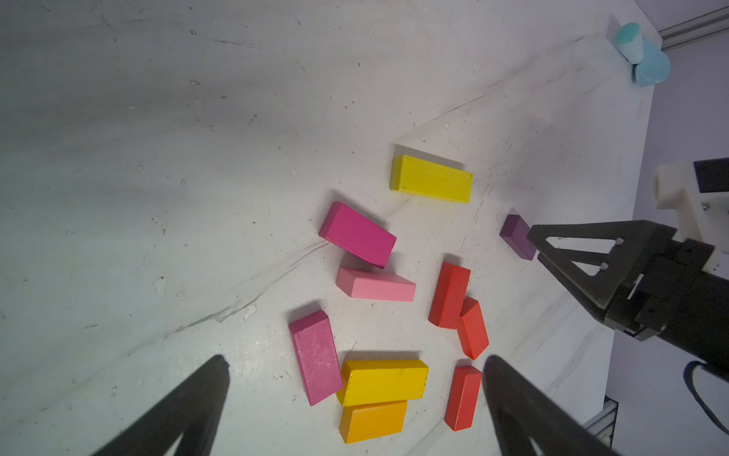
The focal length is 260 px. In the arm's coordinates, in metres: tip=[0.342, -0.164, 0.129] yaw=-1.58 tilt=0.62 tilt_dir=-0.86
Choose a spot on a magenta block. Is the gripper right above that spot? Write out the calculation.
Magenta block: pixel (310, 330)
Where the gripper would land: (288, 286)
Offset right in the picture ≈ 0.011 m
Offset up in the picture ≈ -0.029 m
Picture right, in the arm's axes = (cos(yaw), sin(yaw)) = (cos(-1.58), sin(-1.58)) = (-0.009, -1.000)
Picture up, in the arm's axes = (-sin(yaw), cos(yaw)) = (1.000, -0.009)
Move = offset right × picture right + offset up × picture up = 0.011 × (-0.009, -1.000) + (-0.029) × (1.000, -0.009) = (-0.029, -0.011) m
New position = tip + move = (0.342, -0.164) + (-0.029, -0.011) = (0.313, -0.175) m
Distance to move = √((-0.029)² + (-0.011)²) = 0.031 m
Lined up (within 0.02 m)? 0.031 ≥ 0.02, so no
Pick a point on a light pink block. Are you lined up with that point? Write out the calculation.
Light pink block: pixel (365, 285)
Where the gripper would land: (288, 286)
Offset right in the picture ≈ 0.050 m
Offset up in the picture ≈ 0.000 m
Picture right, in the arm's axes = (cos(yaw), sin(yaw)) = (cos(-1.58), sin(-1.58)) = (-0.009, -1.000)
Picture up, in the arm's axes = (-sin(yaw), cos(yaw)) = (1.000, -0.009)
Move = offset right × picture right + offset up × picture up = 0.050 × (-0.009, -1.000) + 0.000 × (1.000, -0.009) = (0.000, -0.050) m
New position = tip + move = (0.342, -0.164) + (0.000, -0.050) = (0.342, -0.214) m
Distance to move = √(0.000² + (-0.050)²) = 0.050 m
Lined up (within 0.02 m)? 0.050 ≥ 0.02, so no
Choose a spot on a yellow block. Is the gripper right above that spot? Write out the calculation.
Yellow block: pixel (421, 178)
Where the gripper would land: (288, 286)
Offset right in the picture ≈ 0.113 m
Offset up in the picture ≈ 0.079 m
Picture right, in the arm's axes = (cos(yaw), sin(yaw)) = (cos(-1.58), sin(-1.58)) = (-0.009, -1.000)
Picture up, in the arm's axes = (-sin(yaw), cos(yaw)) = (1.000, -0.009)
Move = offset right × picture right + offset up × picture up = 0.113 × (-0.009, -1.000) + 0.079 × (1.000, -0.009) = (0.078, -0.114) m
New position = tip + move = (0.342, -0.164) + (0.078, -0.114) = (0.420, -0.278) m
Distance to move = √(0.078² + (-0.114)²) = 0.138 m
Lined up (within 0.02 m)? 0.138 ≥ 0.02, so no
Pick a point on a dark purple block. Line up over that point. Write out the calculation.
Dark purple block: pixel (515, 230)
Where the gripper would land: (288, 286)
Offset right in the picture ≈ 0.265 m
Offset up in the picture ≈ 0.027 m
Picture right, in the arm's axes = (cos(yaw), sin(yaw)) = (cos(-1.58), sin(-1.58)) = (-0.009, -1.000)
Picture up, in the arm's axes = (-sin(yaw), cos(yaw)) = (1.000, -0.009)
Move = offset right × picture right + offset up × picture up = 0.265 × (-0.009, -1.000) + 0.027 × (1.000, -0.009) = (0.025, -0.265) m
New position = tip + move = (0.342, -0.164) + (0.025, -0.265) = (0.367, -0.429) m
Distance to move = √(0.025² + (-0.265)²) = 0.266 m
Lined up before moving (within 0.02 m)? 0.266 ≥ 0.02, so no
